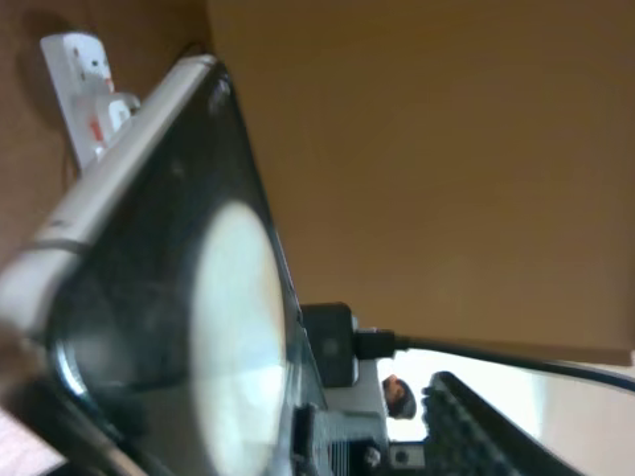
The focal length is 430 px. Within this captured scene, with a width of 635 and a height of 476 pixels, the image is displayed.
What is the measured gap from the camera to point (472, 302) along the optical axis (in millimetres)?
847

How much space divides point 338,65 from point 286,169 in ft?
0.700

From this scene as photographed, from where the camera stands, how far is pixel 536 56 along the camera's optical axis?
2.127ft

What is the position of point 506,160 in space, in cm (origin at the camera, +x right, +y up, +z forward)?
(32.0, 13.2, 71.7)

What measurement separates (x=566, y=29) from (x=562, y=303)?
0.480 meters

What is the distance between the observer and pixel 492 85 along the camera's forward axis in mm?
679

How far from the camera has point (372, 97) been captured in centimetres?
73.2

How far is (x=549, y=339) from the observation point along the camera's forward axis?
0.838 m

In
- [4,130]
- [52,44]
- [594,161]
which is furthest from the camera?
[594,161]

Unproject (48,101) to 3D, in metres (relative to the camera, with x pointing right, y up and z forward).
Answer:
(-0.253, 0.129, 0.409)

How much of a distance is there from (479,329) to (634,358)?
0.954 ft

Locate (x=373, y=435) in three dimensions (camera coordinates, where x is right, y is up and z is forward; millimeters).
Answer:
(22, -78, 168)

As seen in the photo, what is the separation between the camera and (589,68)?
637 mm

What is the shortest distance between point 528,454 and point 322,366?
167 mm

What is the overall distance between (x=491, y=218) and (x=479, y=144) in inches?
5.43

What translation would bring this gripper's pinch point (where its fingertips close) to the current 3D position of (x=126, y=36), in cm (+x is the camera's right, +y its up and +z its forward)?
(-23.4, 27.9, 43.1)

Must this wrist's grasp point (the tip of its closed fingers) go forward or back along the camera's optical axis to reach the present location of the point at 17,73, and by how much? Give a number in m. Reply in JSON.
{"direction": "forward", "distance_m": 0.283}

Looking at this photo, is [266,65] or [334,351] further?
[266,65]

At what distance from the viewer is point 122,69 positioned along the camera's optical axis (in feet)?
1.691

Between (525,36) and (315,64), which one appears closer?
(525,36)

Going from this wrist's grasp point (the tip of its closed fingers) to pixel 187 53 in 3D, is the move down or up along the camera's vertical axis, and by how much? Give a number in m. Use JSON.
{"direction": "up", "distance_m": 0.320}

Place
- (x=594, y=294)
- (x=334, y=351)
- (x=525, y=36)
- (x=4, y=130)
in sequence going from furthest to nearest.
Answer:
1. (x=594, y=294)
2. (x=525, y=36)
3. (x=4, y=130)
4. (x=334, y=351)

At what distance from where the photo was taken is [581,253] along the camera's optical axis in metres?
0.749

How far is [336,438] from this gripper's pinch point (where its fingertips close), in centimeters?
6.7

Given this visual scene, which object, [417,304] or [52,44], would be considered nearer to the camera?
[52,44]

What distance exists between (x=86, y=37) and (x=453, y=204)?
0.601m

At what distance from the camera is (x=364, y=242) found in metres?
0.849
